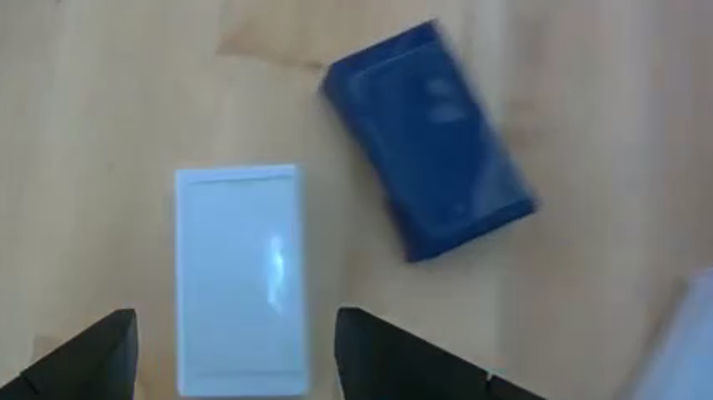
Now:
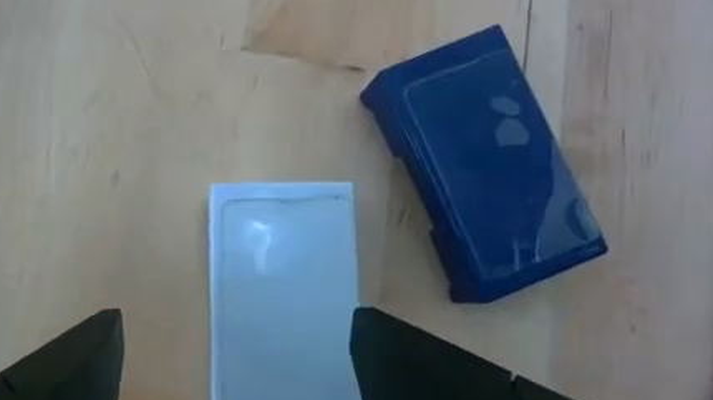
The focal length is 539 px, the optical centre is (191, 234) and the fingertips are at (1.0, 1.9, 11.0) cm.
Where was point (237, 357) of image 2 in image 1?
[201, 315]
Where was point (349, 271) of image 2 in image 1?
[293, 237]
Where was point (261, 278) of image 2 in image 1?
[218, 246]
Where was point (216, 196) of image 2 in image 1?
[181, 180]
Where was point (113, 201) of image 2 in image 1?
[103, 188]
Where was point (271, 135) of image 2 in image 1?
[240, 126]
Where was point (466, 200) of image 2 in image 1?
[409, 170]
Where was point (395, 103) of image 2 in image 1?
[344, 92]
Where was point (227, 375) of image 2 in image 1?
[192, 330]
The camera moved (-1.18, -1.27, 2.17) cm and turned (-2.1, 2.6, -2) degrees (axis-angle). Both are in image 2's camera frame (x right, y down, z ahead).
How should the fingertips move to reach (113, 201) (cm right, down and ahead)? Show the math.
Match in image 1: (103, 188)
Lens distortion: small
Without the rotation = (103, 188) rotated by (2.1, -2.6, 2) degrees = (79, 164)
Shift in y = 164 - 201 = -37 px
Pixels from centre = 164 - 234 = -70 px
Depth = (focal length * move down - pixels from centre * move ahead) / shift = (539 * (-1.27) - (-70) * 2.17) / (-37) = (-684.53 - (-151.9)) / (-37) = -532.63 / (-37) = 14.4 cm
Right of the camera = (x - centre x) * depth / focal length = (113 - 191) * 14.4 / 539 = -2.1 cm
Down from the camera = (y - centre y) * depth / focal length = (201 - 234) * 14.4 / 539 = -0.9 cm
Offset = (right, down, depth) - fingertips = (-2.1, -0.9, 14.4) - (1.0, 1.9, 11.0) = (-3.1, -2.8, 3.4) cm
Would closing now pinch that exact spot? no
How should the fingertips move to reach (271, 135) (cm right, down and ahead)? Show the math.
Match in image 1: (240, 126)
Lens distortion: small
Without the rotation = (240, 126) rotated by (2.1, -2.6, 2) degrees = (220, 107)
Shift in x = 220 - 271 = -51 px
Pixels from centre = 220 - 191 = 29 px
Depth = (focal length * move right - pixels from centre * move ahead) / shift = (539 * (-1.18) - 29 * 2.17) / (-51) = (-636.02 - 62.93) / (-51) = -698.95 / (-51) = 13.7 cm
Right of the camera = (x - centre x) * depth / focal length = (271 - 191) * 13.7 / 539 = 2.0 cm
Down from the camera = (y - centre y) * depth / focal length = (135 - 234) * 13.7 / 539 = -2.5 cm
Offset = (right, down, depth) - fingertips = (2.0, -2.5, 13.7) - (1.0, 1.9, 11.0) = (1.0, -4.4, 2.7) cm
Would closing now pinch that exact spot? no
